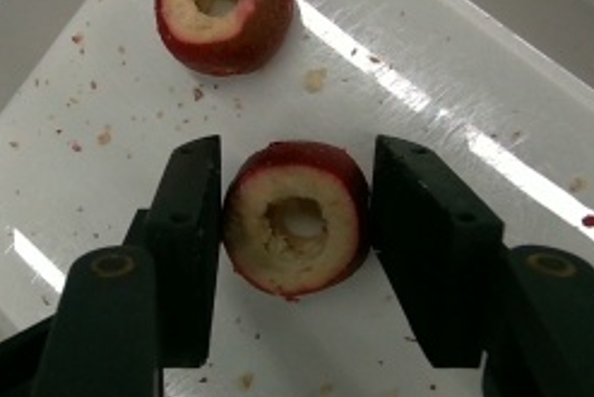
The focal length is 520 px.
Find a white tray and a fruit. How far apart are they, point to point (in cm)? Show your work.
White tray: pixel (484, 61), depth ≈ 10.9 cm
Fruit: pixel (224, 3), depth ≈ 10.9 cm
Offset across the image ≈ 5.6 cm
Depth offset = 10.9 - 10.9 = 0.0 cm
Distance = √(offset across the image² + depth offset²) = √(5.6² + 0.0²) = 5.6 cm
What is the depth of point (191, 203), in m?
0.07
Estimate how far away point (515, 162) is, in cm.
10.7
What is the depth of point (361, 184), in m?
0.09
